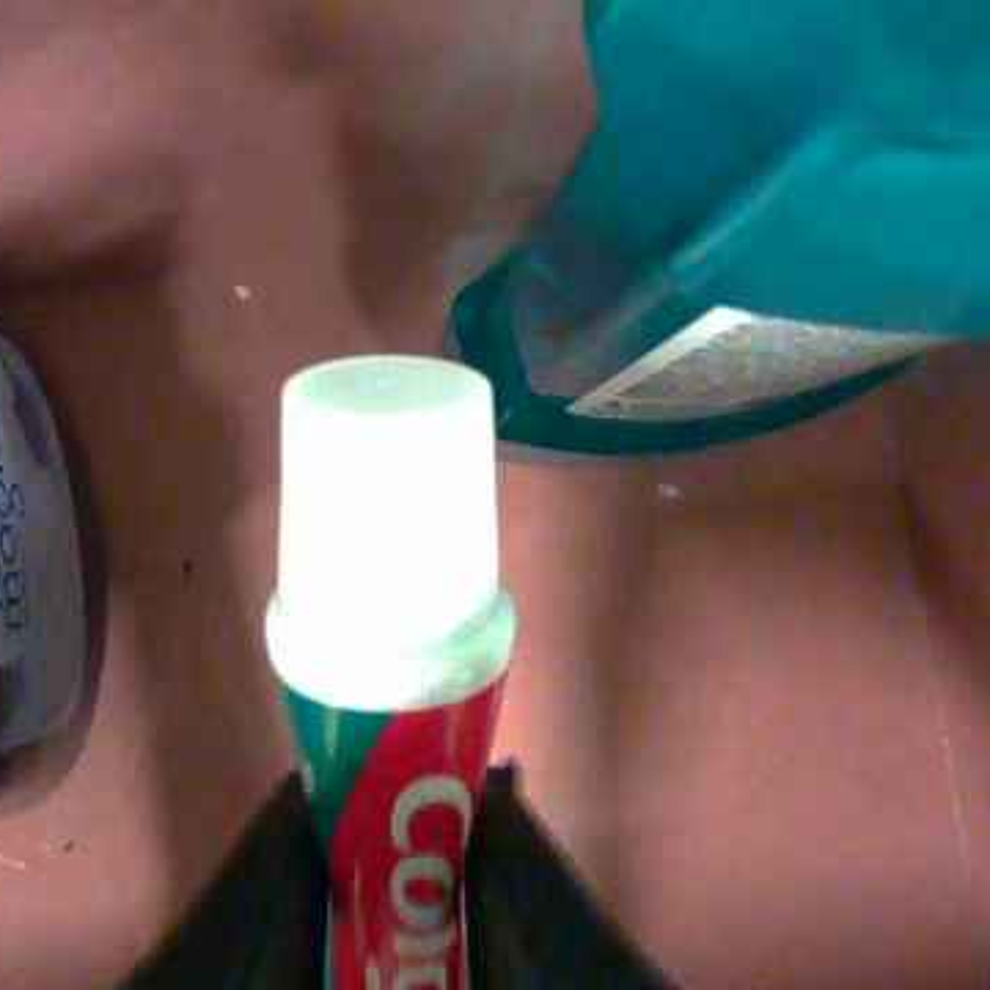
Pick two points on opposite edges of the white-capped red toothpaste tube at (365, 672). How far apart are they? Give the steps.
Physical span ≈ 1.8 cm
Opposite edges: (276, 672), (504, 672)
Apparent span = 504 - 276 = 228 px
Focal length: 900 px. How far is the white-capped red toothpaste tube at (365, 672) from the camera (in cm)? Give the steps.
Depth = focal length · physical span / apparent span = 900 · 1.8 / 228 = 7.1 cm
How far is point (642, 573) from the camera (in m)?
0.159
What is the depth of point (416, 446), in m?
0.066
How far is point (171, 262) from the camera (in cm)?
15.6
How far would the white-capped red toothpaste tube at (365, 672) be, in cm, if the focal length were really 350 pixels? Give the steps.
Depth = focal length · physical span / apparent span = 350 · 1.8 / 228 = 2.8 cm
